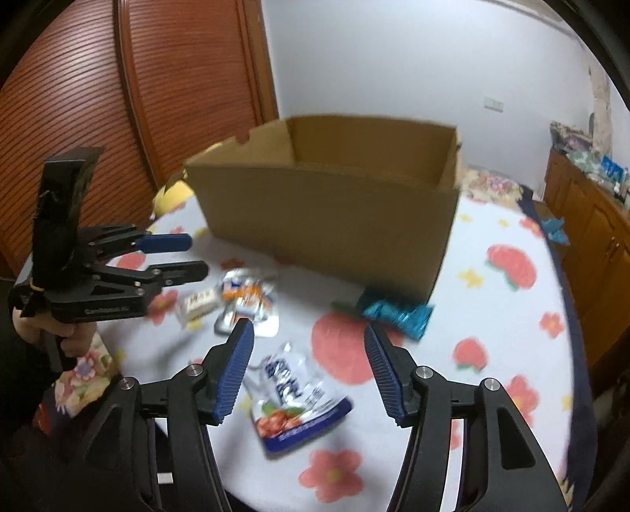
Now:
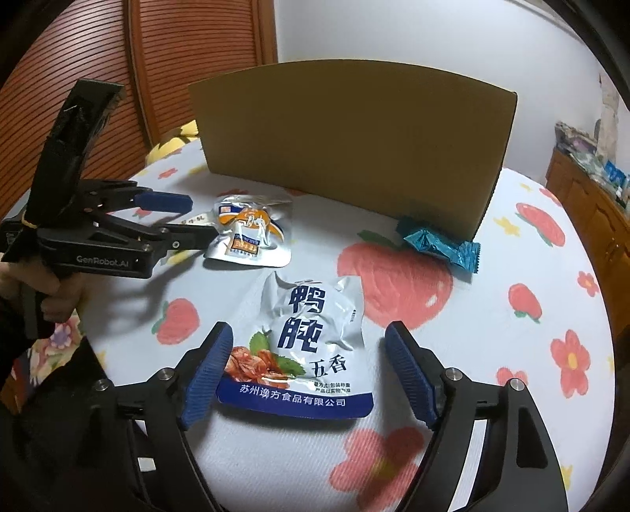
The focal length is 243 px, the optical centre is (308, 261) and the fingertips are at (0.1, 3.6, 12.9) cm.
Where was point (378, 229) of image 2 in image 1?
[347, 298]
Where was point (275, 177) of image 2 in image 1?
[266, 247]
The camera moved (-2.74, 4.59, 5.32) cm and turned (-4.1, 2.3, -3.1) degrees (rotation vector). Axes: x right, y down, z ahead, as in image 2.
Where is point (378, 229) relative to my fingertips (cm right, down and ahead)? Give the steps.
Same point in image 1: (347, 298)
Lens distortion: small
With the camera's turn undone = (347, 298) rotated by (4.1, -2.3, 3.1) degrees = (335, 282)
Disparity in y = 282 − 229 = 53 px
Pixels from centre = 282 − 261 = 21 px
Depth = (focal length × move down − pixels from centre × move ahead) / disparity = (243 × 4.59 − 21 × 5.32) / 53 = (1115.37 − 111.72) / 53 = 1003.65 / 53 = 18.9 cm
Right of the camera ≈ 5.6 cm
Down from the camera ≈ -2.6 cm
Offset = (right, down, depth) − fingertips = (5.6, -2.6, 18.9) − (0.1, 3.6, 12.9) = (5.5, -6.2, 6.0) cm
Would the fingertips close on that exact spot? no
